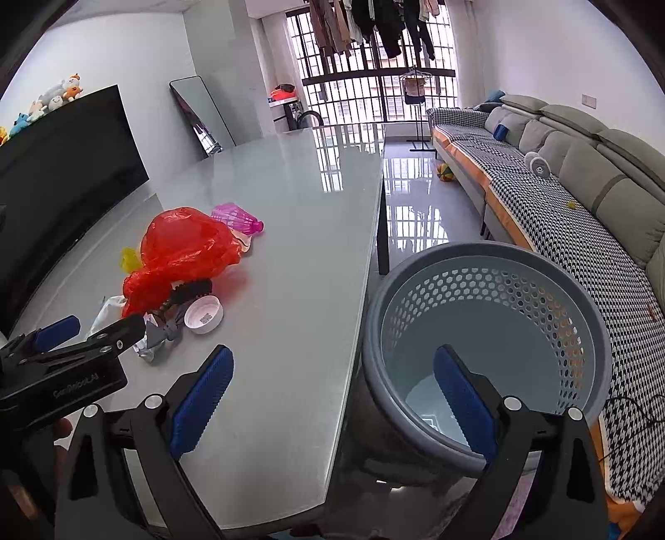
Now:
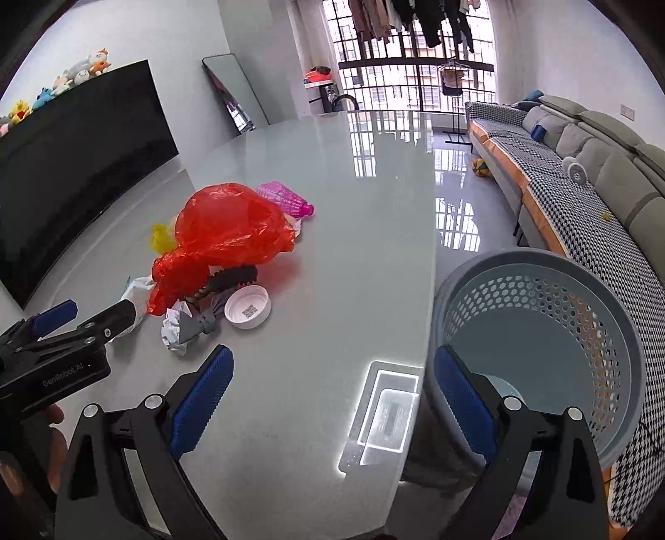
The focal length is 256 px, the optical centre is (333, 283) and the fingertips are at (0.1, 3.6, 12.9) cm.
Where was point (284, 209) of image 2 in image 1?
[236, 228]
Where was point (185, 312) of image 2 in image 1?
[152, 323]
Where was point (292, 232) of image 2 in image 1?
[238, 247]
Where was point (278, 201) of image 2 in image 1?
[230, 220]
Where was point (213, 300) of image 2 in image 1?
[175, 311]
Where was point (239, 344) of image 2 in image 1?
[198, 348]
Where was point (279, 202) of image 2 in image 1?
[232, 221]
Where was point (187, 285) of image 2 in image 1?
[152, 300]
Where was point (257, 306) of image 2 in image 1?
[212, 314]
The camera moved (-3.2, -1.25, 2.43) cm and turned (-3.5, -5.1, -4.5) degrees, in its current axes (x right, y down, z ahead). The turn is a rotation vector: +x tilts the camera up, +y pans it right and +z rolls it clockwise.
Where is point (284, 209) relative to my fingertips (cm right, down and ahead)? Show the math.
In image 1: (236, 228)
Lens distortion: too large to triangulate
Estimated depth ≈ 28.2 cm
Right of the camera ≈ -5.6 cm
Down from the camera ≈ -8.5 cm
From the fingertips = (right, down, depth) - fingertips = (-5.6, -8.5, 28.2) - (0.1, 3.6, 12.9) = (-5.7, -12.1, 15.3) cm
Between the fingers? no
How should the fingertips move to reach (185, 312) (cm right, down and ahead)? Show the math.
In image 1: (152, 323)
Lens distortion: noticeable, but triangulation still works here
With the camera's turn undone = (152, 323) rotated by (3.5, 5.1, 4.5) degrees = (183, 293)
Parallax in y = 293 - 312 = -19 px
Pixels from centre = 293 - 283 = 10 px
Depth = (focal length * move down - pixels from centre * move ahead) / parallax = (256 * (-1.25) - 10 * 2.43) / (-19) = (-320 - 24.3) / (-19) = -344.3 / (-19) = 18.1 cm
Right of the camera ≈ -11.9 cm
Down from the camera ≈ 2.4 cm
From the fingertips = (right, down, depth) - fingertips = (-11.9, 2.4, 18.1) - (0.1, 3.6, 12.9) = (-12.0, -1.2, 5.2) cm
Between the fingers? no
